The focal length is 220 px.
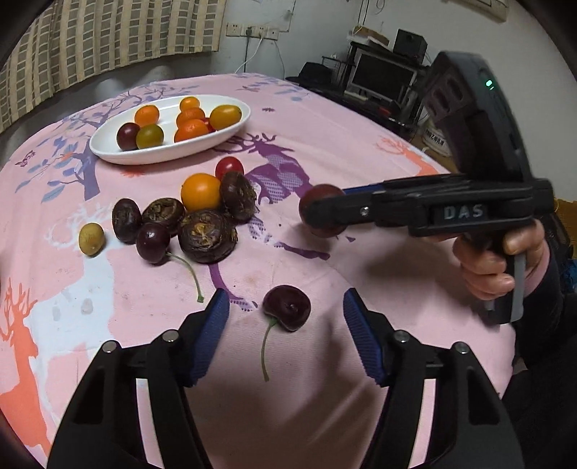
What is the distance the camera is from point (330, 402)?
0.345ft

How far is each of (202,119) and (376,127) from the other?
36.9cm

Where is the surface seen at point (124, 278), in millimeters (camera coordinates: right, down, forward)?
(-122, 31, 134)

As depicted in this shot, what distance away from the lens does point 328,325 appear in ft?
0.458

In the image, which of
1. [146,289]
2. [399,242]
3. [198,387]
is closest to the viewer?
[198,387]

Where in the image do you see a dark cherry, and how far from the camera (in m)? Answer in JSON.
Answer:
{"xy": [287, 307], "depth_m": 0.127}

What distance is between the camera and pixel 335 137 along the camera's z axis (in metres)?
0.341

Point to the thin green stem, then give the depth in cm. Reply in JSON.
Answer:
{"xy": [263, 350], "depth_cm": 12.3}

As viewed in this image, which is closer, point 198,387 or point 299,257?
point 198,387

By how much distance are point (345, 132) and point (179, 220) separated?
1.099 ft

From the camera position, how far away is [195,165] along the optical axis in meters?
0.234

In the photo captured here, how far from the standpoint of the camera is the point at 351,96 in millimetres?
1002

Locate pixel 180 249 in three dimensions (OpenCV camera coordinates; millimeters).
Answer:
(-83, 9, 161)

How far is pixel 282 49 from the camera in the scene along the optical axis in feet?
3.285

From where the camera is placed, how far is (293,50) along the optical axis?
40.94 inches

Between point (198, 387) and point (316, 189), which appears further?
point (316, 189)

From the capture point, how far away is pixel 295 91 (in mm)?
501

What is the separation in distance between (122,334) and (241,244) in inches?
4.58

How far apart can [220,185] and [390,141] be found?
0.370 m
